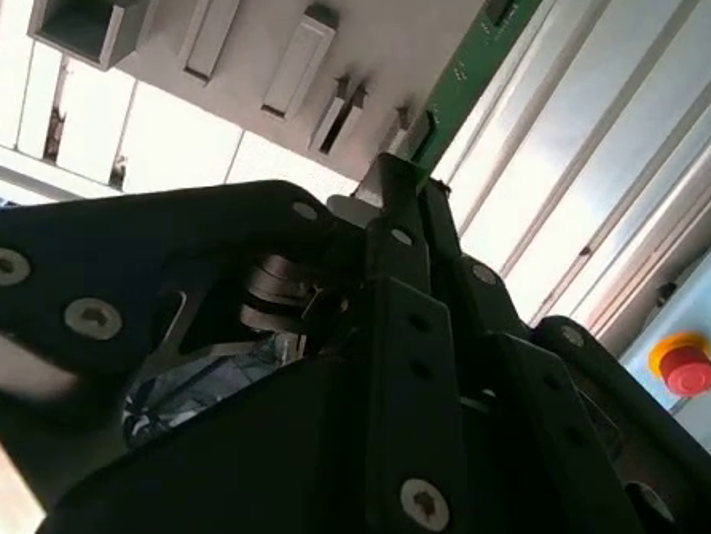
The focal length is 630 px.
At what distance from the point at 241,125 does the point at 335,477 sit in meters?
0.293

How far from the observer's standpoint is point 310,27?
0.301 metres

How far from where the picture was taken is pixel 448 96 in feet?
0.521

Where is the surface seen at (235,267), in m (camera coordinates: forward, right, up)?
(0.105, -0.020, 0.000)

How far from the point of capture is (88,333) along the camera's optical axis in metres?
0.073

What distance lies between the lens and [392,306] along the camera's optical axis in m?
0.094

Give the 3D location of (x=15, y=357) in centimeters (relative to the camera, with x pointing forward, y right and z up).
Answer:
(6.8, -3.7, -1.0)

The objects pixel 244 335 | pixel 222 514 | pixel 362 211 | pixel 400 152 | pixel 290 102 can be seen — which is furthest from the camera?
pixel 290 102

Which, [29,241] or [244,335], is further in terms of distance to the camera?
[244,335]

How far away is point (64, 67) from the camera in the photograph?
0.340m

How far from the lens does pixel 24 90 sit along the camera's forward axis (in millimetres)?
345

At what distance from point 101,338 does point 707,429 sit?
1.472 ft

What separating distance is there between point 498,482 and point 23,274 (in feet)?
0.212

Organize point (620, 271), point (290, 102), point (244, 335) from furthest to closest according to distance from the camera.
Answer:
point (620, 271) > point (290, 102) > point (244, 335)

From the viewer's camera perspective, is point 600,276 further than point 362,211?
Yes

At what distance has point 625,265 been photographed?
39.0 cm

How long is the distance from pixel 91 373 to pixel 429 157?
109mm

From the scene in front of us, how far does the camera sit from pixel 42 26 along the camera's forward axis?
280 mm

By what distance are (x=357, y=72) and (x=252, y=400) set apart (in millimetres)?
272

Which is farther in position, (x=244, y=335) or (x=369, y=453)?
(x=244, y=335)

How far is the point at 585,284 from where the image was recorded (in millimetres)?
403

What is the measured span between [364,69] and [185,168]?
4.80 inches

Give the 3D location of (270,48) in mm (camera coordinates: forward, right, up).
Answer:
(317, -43, 111)
